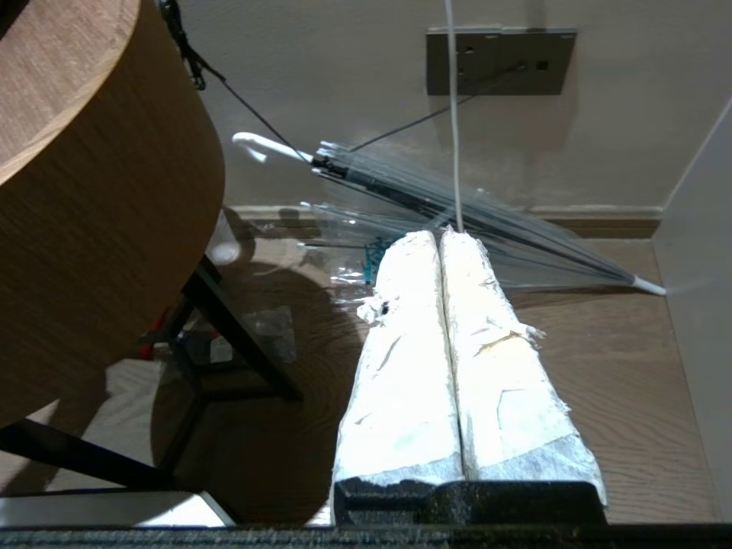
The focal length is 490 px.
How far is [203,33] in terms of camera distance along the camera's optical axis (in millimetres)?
607

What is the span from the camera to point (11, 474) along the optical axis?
0.778 m

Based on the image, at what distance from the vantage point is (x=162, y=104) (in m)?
0.323

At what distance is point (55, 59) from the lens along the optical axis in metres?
0.303

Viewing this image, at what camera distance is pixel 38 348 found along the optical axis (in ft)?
1.001

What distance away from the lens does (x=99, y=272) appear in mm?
308

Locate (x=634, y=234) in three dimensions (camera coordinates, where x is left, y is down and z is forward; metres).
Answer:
(-0.478, -0.071, 0.843)

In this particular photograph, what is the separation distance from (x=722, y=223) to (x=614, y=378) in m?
0.265

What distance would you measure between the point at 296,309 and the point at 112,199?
58.2 centimetres

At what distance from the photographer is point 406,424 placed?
0.249 feet

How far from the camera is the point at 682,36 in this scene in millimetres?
546

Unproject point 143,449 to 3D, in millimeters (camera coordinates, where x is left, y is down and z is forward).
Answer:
(342, 272, 779)

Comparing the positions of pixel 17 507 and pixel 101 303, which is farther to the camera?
pixel 17 507

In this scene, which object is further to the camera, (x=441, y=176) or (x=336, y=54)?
(x=441, y=176)

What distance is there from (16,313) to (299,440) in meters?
0.536

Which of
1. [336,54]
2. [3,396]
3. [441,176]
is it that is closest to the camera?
[3,396]

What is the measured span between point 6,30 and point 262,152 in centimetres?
45.8

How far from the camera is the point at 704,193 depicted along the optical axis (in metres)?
0.667

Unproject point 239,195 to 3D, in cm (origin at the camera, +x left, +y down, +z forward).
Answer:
(22.3, -14.0, 89.2)

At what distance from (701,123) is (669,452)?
0.459 meters

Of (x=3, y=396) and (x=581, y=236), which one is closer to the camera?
(x=3, y=396)

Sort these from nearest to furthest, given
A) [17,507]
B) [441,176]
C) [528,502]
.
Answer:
[528,502], [17,507], [441,176]

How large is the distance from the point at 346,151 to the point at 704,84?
0.476 meters
